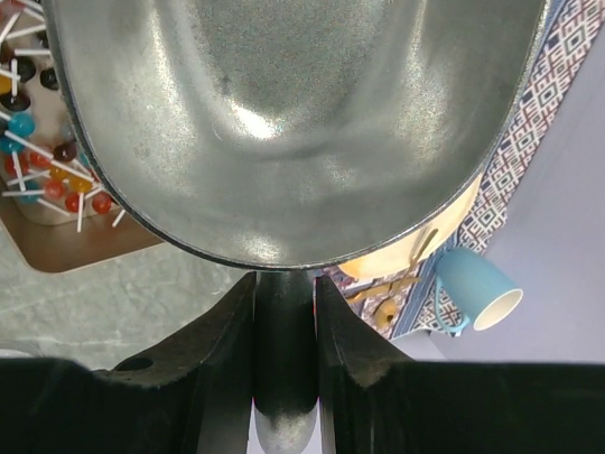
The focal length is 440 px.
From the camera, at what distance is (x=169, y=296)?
450 mm

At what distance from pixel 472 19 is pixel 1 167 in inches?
11.98

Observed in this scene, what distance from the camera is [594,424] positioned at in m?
0.031

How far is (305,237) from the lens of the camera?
0.324 ft

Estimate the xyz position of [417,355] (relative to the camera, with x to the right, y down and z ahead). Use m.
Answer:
(0.213, 0.238, 0.810)

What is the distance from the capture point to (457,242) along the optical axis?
636 mm

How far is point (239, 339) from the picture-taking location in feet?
0.328

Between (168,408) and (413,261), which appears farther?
(413,261)

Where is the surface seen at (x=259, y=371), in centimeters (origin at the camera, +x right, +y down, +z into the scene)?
(-1.1, 3.8, 11.5)

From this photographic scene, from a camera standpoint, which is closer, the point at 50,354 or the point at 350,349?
the point at 350,349

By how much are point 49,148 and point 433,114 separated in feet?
0.929

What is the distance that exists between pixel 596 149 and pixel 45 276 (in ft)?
2.007

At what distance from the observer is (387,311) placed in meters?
0.667

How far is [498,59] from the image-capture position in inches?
3.32

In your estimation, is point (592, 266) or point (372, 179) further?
point (592, 266)

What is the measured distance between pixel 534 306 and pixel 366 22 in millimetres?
658

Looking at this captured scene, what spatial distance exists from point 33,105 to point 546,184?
600mm

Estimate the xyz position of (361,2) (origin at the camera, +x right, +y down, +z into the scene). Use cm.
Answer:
(1.3, -4.8, 9.3)

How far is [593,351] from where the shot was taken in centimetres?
56.7

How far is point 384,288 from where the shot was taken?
0.628 meters

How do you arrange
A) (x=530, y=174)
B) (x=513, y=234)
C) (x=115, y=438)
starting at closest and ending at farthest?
(x=115, y=438) < (x=530, y=174) < (x=513, y=234)

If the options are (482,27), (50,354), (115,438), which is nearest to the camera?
(115,438)

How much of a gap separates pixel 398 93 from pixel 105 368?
48.3 cm
